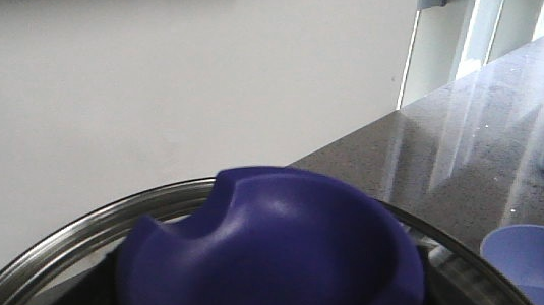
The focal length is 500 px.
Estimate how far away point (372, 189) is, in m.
0.626
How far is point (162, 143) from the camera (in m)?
0.473
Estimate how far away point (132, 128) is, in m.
0.438
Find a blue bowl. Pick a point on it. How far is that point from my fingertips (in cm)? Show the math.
Where the fingertips would meet: pixel (267, 275), depth ≈ 11.6 cm
Blue bowl: pixel (276, 293), depth ≈ 10.4 cm
Ahead = object depth - fingertip depth = 10.4 - 11.6 = -1.2 cm
Right of the fingertips ≈ 0.2 cm
Down from the fingertips ≈ 0.0 cm
Distance = √(ahead² + right² + down²) = √((-1.2)² + 0.2² + 0.0²) = 1.2 cm
